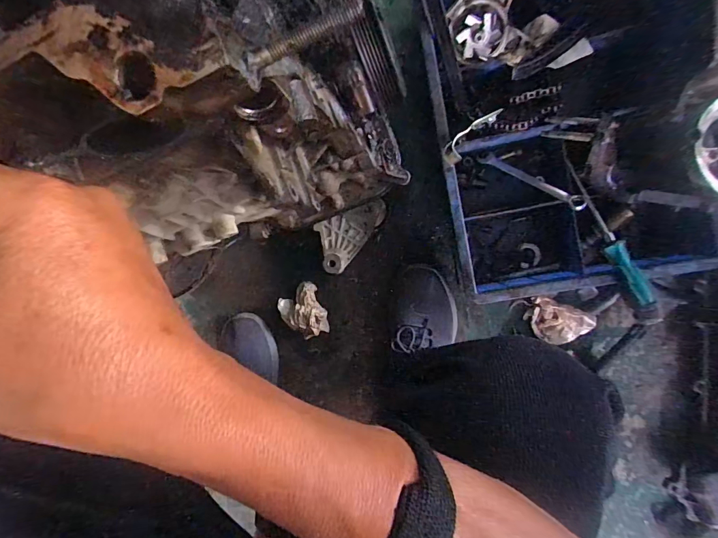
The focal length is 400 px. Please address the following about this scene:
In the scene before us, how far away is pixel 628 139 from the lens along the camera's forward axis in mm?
473

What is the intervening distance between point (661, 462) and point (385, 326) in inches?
17.86

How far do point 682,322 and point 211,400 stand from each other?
698 mm

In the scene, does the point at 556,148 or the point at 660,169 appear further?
the point at 556,148

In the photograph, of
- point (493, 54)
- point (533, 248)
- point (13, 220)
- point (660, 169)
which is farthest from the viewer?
point (533, 248)

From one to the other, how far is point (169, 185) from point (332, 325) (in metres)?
0.366

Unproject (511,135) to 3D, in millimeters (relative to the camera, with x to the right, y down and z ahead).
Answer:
(205, -180, 544)

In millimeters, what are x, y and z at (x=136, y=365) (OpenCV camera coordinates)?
(-67, 29, 122)

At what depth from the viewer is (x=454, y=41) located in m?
0.526

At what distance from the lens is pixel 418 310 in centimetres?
61.1

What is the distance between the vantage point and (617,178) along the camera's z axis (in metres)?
0.489

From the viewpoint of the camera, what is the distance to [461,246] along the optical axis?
1.736ft

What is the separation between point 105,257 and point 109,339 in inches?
1.05

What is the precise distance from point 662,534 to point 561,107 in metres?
0.655

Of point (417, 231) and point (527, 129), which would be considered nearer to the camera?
point (527, 129)

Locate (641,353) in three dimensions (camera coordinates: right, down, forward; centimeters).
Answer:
(41.2, 12.3, 58.8)

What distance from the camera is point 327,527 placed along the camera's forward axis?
139mm

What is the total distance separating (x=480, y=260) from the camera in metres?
0.629

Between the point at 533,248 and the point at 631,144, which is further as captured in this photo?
the point at 533,248

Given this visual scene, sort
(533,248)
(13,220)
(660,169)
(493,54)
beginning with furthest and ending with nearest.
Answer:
1. (533,248)
2. (493,54)
3. (660,169)
4. (13,220)

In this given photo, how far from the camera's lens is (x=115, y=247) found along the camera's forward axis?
0.134 metres

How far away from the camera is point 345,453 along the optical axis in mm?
148

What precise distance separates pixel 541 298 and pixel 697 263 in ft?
0.609
